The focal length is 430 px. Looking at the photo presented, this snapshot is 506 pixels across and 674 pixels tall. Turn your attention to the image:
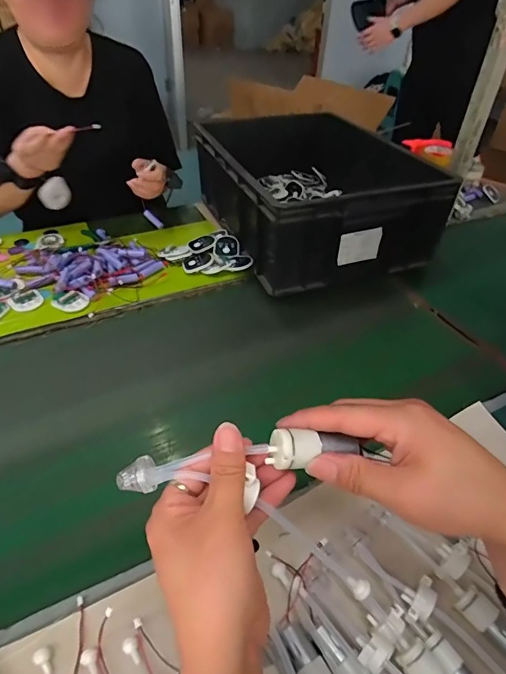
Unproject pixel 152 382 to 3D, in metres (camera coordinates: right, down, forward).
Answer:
(-0.159, 0.072, 0.676)

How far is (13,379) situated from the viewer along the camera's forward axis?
0.636m

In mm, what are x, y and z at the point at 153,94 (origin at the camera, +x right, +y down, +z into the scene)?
(-237, -578, 1026)

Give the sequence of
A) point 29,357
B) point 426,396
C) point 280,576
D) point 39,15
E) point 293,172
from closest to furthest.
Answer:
point 280,576, point 29,357, point 426,396, point 39,15, point 293,172

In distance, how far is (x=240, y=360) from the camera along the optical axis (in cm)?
66.2

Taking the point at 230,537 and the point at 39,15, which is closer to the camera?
the point at 230,537

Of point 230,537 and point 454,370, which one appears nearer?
point 230,537

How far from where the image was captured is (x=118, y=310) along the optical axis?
71.8cm

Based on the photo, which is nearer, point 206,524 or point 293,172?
point 206,524

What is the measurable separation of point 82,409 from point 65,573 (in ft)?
0.723

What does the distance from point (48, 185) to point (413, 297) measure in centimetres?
68.0

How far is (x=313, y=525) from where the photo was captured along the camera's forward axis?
0.442 m

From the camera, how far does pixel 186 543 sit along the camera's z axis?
0.822ft

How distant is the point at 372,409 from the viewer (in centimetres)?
27.4

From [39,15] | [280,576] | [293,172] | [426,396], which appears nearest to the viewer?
[280,576]

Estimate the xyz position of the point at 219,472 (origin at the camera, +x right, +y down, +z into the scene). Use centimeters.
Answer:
(-2.1, 8.6, 27.2)

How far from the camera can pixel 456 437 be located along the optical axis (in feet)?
0.860

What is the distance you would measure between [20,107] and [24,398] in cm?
66.6

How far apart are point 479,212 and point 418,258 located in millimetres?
366

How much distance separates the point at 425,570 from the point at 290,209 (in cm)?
48.5

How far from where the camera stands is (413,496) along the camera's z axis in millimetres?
255

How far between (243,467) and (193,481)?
0.127 feet

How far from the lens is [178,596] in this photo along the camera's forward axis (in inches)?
9.37
